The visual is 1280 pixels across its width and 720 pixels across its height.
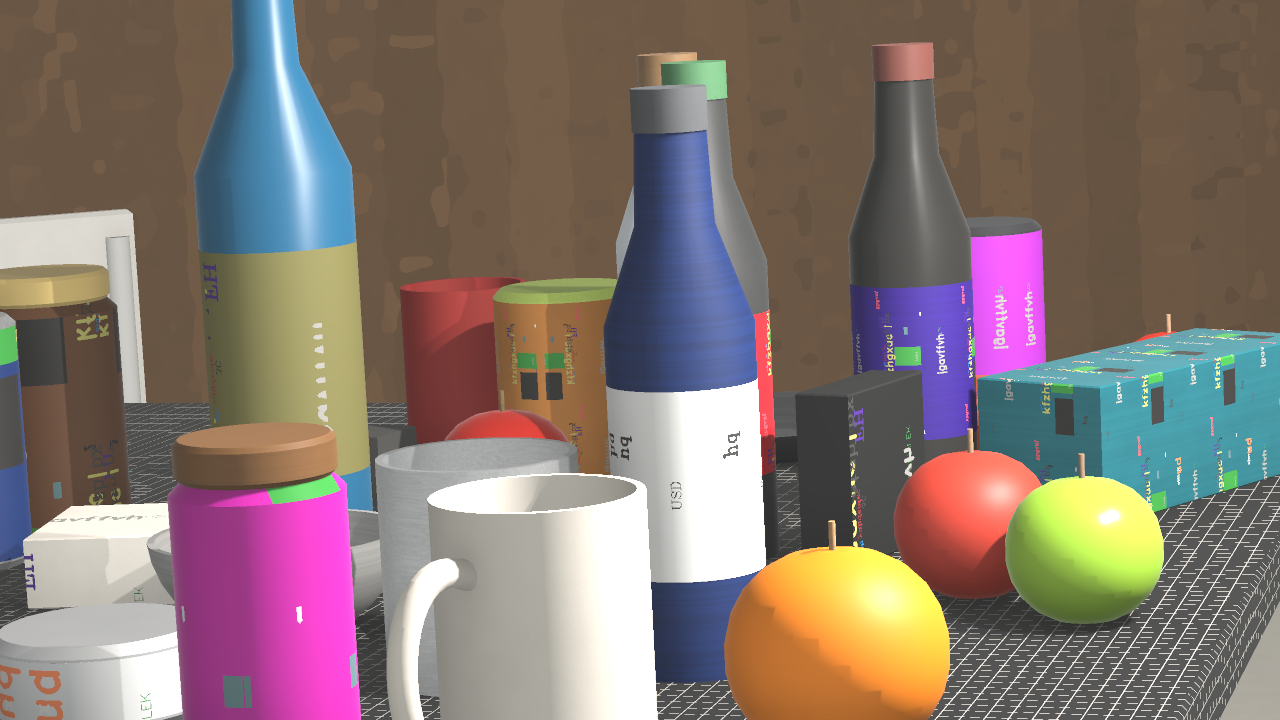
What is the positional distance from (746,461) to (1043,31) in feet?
12.454

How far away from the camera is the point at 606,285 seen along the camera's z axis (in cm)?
161.7

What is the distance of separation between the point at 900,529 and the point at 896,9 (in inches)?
139.91

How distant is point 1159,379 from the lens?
150.2 cm

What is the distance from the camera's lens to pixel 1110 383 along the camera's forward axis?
147.5cm

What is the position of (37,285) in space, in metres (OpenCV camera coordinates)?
(-0.300, -0.037, 1.545)

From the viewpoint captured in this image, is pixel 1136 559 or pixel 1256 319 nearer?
pixel 1136 559

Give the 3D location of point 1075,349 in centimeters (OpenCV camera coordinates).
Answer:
(70.3, -1.7, 500.4)

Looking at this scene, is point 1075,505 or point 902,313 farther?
point 902,313

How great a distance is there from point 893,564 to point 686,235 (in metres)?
0.183

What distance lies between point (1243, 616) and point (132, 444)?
80.3cm

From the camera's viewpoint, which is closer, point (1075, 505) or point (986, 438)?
point (1075, 505)

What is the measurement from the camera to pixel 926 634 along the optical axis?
1069 millimetres

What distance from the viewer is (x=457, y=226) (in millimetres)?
4576

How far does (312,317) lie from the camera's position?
147.4 centimetres

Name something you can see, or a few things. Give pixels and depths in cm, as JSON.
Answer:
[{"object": "bottle", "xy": [914, 254], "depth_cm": 149.7}, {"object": "jar", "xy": [69, 386], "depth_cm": 155.3}]

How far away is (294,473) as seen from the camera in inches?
42.80

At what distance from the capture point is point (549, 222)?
4.632m
